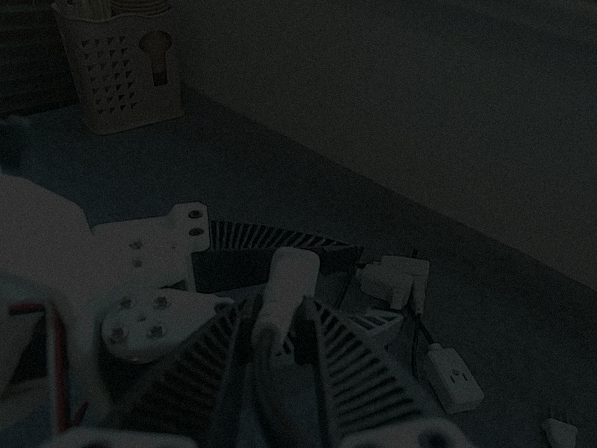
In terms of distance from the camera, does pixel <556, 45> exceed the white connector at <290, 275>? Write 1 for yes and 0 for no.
1
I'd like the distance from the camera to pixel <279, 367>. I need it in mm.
116 mm.
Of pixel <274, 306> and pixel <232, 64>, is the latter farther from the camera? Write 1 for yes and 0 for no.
1
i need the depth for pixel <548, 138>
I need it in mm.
461 mm.
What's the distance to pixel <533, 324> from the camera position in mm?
394 mm.
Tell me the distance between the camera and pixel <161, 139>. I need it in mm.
592 mm.
